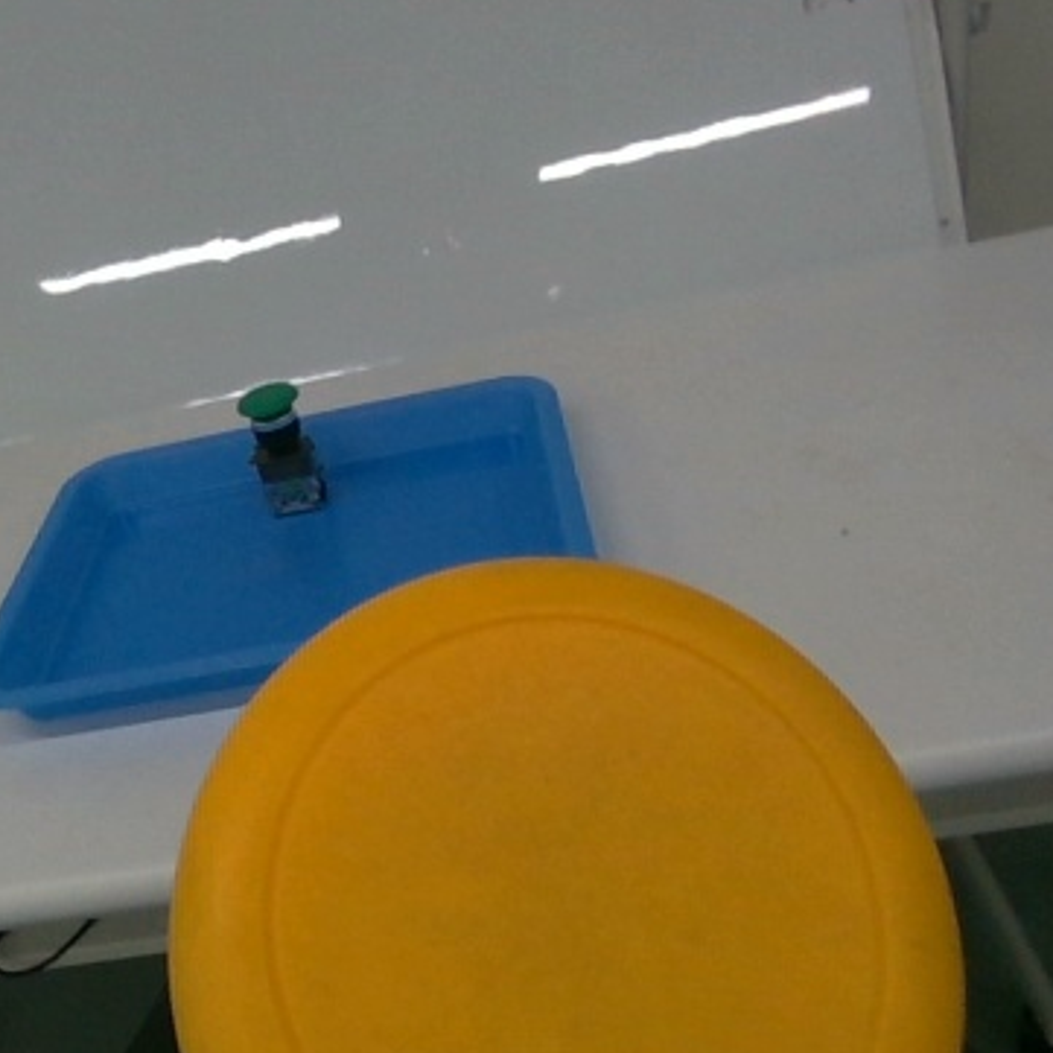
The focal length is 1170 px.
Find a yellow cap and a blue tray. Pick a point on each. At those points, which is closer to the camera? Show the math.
Yellow cap: pixel (567, 902), depth ≈ 7.0 cm
Blue tray: pixel (164, 590), depth ≈ 70.1 cm
Comparison: 7.0 < 70.1
Answer: yellow cap
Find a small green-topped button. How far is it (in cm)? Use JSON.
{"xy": [266, 401], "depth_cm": 70.3}
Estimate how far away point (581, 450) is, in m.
0.730
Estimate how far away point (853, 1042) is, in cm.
6.6
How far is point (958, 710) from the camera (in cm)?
48.9
